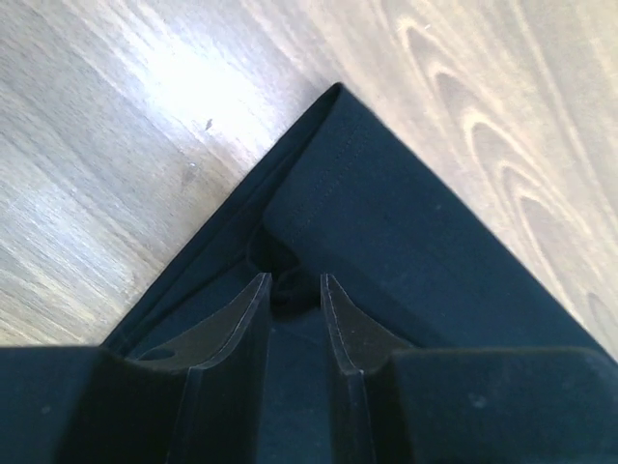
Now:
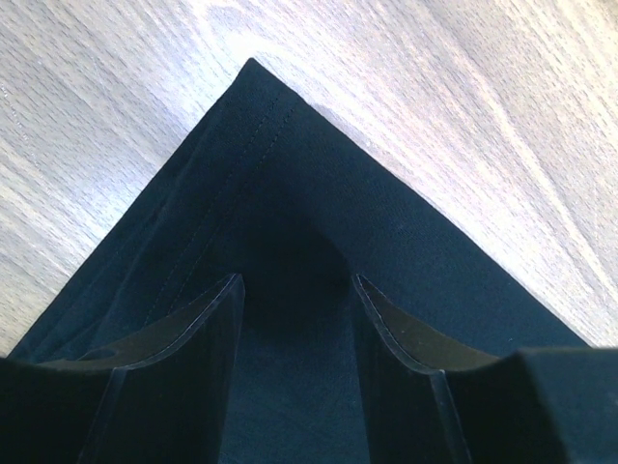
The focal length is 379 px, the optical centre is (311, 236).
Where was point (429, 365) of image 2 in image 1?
on the gripper
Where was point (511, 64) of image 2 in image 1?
out of view
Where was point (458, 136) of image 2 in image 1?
[490, 28]
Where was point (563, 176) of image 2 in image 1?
[558, 68]
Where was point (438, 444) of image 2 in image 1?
on the gripper
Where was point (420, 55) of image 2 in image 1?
out of view
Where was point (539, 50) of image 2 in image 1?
out of view
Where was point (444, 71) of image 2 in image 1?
out of view
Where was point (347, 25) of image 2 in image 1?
out of view
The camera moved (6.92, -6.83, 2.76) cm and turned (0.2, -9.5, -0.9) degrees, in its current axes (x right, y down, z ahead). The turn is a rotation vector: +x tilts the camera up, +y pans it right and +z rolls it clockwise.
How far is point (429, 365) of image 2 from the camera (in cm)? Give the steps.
Same point in image 1: it moves with the camera, so can't triangulate
Estimated depth ≈ 6.5 cm
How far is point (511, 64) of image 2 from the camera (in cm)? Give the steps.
Same point in image 1: out of view, so can't triangulate
Estimated depth ≈ 15.1 cm
